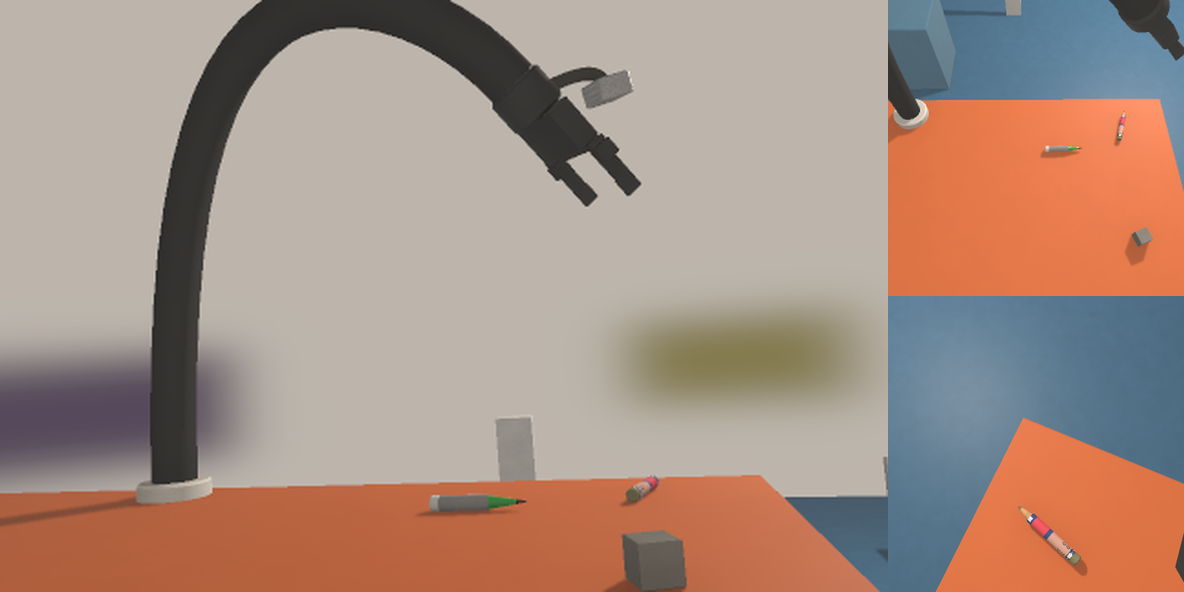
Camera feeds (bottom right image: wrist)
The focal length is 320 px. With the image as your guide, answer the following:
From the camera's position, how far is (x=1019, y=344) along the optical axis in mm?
1504

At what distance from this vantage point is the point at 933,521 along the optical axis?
129.0cm

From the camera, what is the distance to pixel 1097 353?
4.790 ft

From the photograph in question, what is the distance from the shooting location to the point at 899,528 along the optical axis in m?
1.289

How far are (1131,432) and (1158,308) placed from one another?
0.621 m

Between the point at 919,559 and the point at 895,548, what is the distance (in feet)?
0.387

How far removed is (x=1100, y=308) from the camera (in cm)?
152.8

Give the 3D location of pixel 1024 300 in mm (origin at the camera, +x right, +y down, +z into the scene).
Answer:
(-60, -711, 1575)

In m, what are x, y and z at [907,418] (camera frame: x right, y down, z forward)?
(-0.594, -0.119, 1.433)

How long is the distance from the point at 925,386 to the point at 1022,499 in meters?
1.230

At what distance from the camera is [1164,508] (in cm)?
39.5

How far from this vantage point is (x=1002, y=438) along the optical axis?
4.509 feet

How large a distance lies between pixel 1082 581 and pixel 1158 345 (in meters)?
1.327

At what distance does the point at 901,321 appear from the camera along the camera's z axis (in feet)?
5.231

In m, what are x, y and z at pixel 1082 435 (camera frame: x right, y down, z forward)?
(0.194, -0.033, 1.353)

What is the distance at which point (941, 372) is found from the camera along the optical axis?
149.1 centimetres
